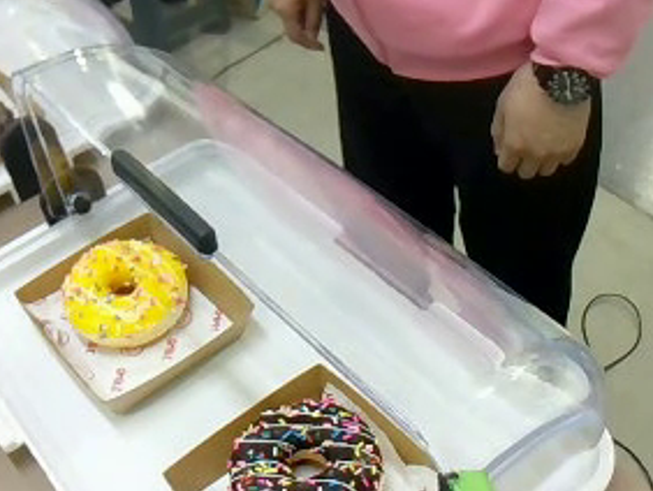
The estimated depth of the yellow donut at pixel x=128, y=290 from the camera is 24.4 inches.
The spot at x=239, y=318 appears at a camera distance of 24.3 inches.
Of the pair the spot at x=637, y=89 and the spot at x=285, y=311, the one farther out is the spot at x=637, y=89.
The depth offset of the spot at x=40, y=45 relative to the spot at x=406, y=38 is -3.9 inches.
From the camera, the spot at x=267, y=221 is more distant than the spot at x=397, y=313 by 3.7 inches.
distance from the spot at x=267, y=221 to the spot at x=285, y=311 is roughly 4.3 inches
